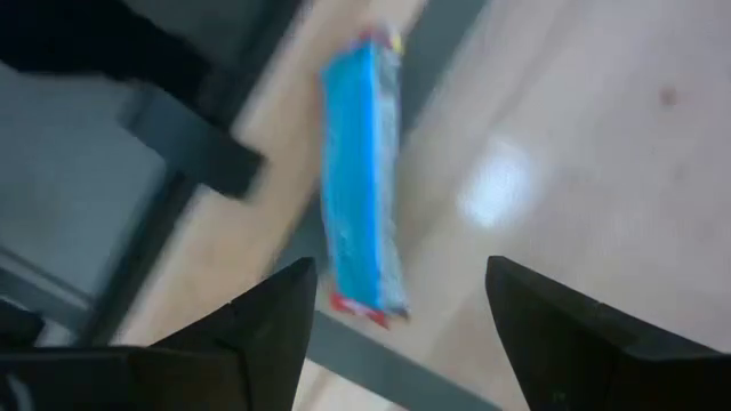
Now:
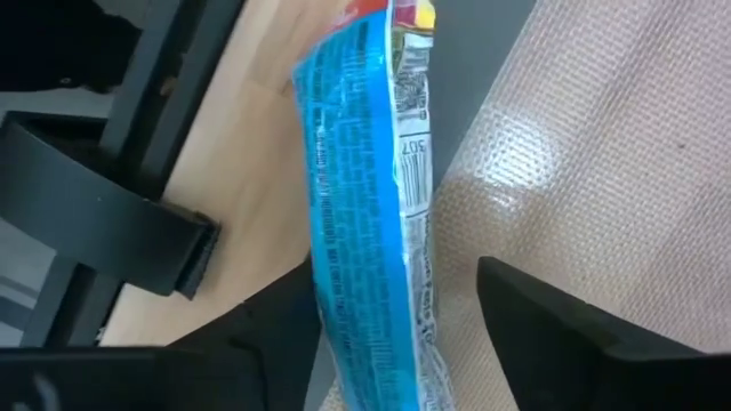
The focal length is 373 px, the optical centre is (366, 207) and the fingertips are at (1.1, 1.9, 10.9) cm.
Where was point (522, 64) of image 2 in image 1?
[456, 73]
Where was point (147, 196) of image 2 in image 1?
[220, 129]
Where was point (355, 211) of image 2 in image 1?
[349, 151]
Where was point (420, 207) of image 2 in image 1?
[389, 145]
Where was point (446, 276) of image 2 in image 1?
[401, 201]
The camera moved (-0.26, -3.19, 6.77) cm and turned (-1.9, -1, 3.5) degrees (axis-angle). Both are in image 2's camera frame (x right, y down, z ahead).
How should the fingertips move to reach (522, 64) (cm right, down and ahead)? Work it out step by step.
In image 1: (456, 73)
Lens distortion: small
Corrected for the turn = (456, 73) rotated by (1.9, 1, -3.5) degrees = (455, 53)
Disparity in x = 455 - 522 = -67 px
Pixels from centre = 455 - 366 = 89 px
Depth = (focal length × move right - pixels from centre × move ahead) / disparity = (373 × (-0.26) - 89 × 6.77) / (-67) = (-96.98 - 602.53) / (-67) = -699.51 / (-67) = 10.4 cm
Right of the camera = (x - centre x) × depth / focal length = (522 - 366) × 10.4 / 373 = 4.3 cm
Down from the camera = (y - centre y) × depth / focal length = (64 - 207) × 10.4 / 373 = -4.0 cm
From the fingertips = (right, down, depth) - fingertips = (4.3, -4.0, 10.4) - (1.1, 1.9, 10.9) = (3.2, -5.9, -0.5) cm
Between the fingers? no
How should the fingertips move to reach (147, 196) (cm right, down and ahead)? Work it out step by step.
In image 1: (220, 129)
Lens distortion: small
Corrected for the turn = (220, 129) rotated by (1.9, 1, -3.5) degrees = (222, 125)
Disparity in x = 222 - 147 = 75 px
Pixels from centre = 222 - 366 = -144 px
Depth = (focal length × move right - pixels from centre × move ahead) / disparity = (373 × (-0.26) - (-144) × 6.77) / 75 = (-96.98 - (-974.88)) / 75 = 877.9 / 75 = 11.7 cm
Right of the camera = (x - centre x) × depth / focal length = (147 - 366) × 11.7 / 373 = -6.9 cm
Down from the camera = (y - centre y) × depth / focal length = (196 - 207) × 11.7 / 373 = -0.3 cm
From the fingertips = (right, down, depth) - fingertips = (-6.9, -0.3, 11.7) - (1.1, 1.9, 10.9) = (-8.0, -2.2, 0.8) cm
Between the fingers? no
